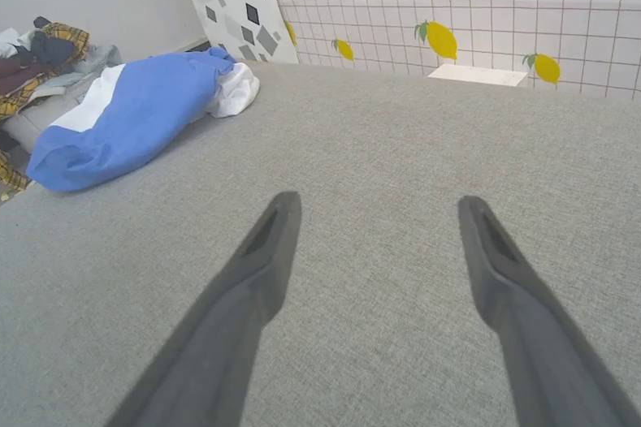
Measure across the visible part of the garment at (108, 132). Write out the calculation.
Actual size ≈ 21.6 cm
Edges: (48, 188), (196, 52)
Size in pixels = √((196 - 48)² + (188 - 52)²) = 201 px
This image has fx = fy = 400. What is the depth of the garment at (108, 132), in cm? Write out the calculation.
Distance = focal length · actual size / size in pixels = 400 · 21.6 / 201 = 43.0 cm
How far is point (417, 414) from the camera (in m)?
0.170
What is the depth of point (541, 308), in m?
0.073
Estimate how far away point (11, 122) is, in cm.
126.1
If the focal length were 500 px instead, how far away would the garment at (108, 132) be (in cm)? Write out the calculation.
Distance = focal length · actual size / size in pixels = 500 · 21.6 / 201 = 53.7 cm
